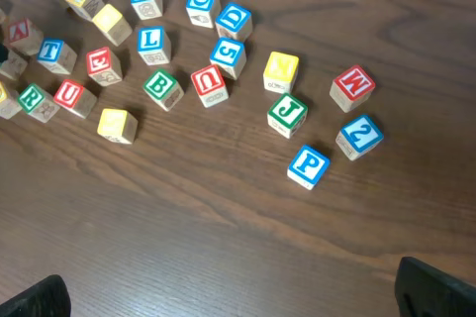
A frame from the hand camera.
Prompt: Does dragging the yellow-faced cube at [119, 123] leftward take it away from the middle of the image?
[A] no
[B] yes
Response: B

Prompt: Sweeping the yellow-faced cube at [119, 123] away from the yellow block at [281, 68] means moving it which way in the image, left or right?
[A] right
[B] left
Response: B

